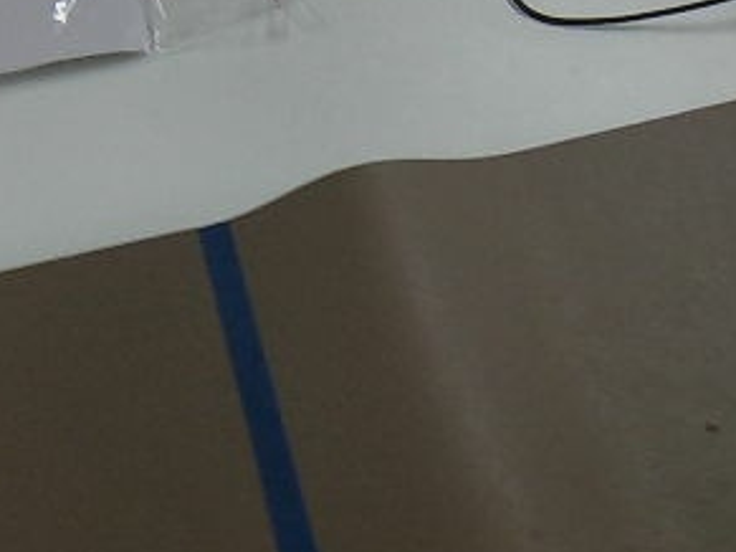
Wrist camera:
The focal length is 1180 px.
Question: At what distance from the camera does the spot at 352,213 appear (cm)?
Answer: 37.4 centimeters.

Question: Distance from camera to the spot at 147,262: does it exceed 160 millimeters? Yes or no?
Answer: yes

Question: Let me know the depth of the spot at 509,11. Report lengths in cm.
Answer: 58.6 centimeters, roughly.

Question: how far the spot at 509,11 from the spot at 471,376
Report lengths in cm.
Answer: Just about 29.4 centimeters.

